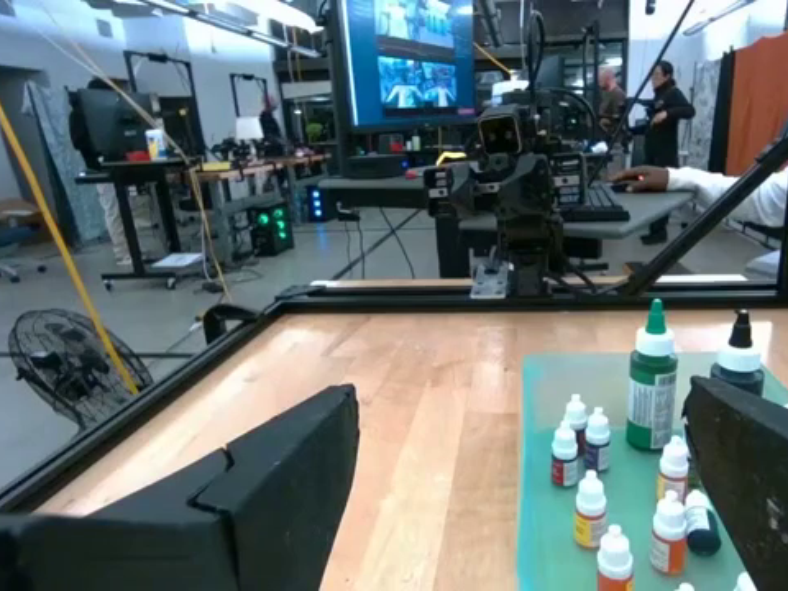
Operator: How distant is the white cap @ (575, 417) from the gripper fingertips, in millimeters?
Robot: It measures 305mm.
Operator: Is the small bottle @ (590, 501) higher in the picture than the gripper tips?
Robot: No.
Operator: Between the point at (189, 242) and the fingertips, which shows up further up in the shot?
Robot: The point at (189, 242) is further up in the shot.
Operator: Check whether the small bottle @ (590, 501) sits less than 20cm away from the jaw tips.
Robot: no
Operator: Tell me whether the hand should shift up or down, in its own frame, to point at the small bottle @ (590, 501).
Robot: The gripper should go down.
